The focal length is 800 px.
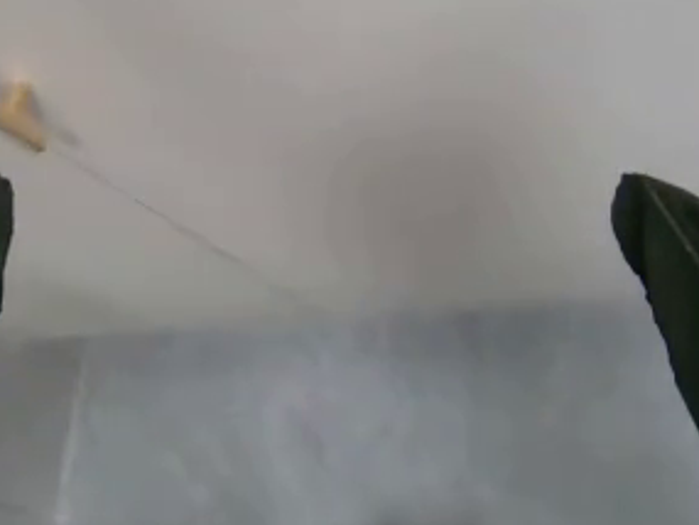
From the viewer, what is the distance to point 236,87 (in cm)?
36.6

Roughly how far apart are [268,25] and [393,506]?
2.146ft

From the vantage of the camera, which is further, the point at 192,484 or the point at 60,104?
the point at 192,484

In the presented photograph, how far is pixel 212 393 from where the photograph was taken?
0.993 m

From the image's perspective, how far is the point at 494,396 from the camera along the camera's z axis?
0.841m

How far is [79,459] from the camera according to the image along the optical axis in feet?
3.457

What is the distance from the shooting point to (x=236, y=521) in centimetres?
95.0

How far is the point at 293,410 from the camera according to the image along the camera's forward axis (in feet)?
3.077

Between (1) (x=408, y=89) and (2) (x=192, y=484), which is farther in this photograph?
(2) (x=192, y=484)

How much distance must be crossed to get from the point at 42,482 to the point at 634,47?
0.923 metres

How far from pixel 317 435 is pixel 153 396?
0.241 meters

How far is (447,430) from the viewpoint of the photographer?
85.7cm

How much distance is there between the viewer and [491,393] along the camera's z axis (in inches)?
33.17

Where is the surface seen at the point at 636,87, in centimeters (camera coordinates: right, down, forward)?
(12.3, -7.6, 35.8)

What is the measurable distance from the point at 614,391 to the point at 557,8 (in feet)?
1.823

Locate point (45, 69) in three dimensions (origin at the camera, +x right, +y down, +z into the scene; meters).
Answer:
(-0.142, -0.090, 0.357)

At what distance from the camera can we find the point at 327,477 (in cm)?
90.8

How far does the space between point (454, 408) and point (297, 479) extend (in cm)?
20.3

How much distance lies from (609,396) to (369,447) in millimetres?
254

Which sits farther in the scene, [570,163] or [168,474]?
[168,474]

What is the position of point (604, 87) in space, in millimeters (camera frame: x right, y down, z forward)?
(110, -77, 359)
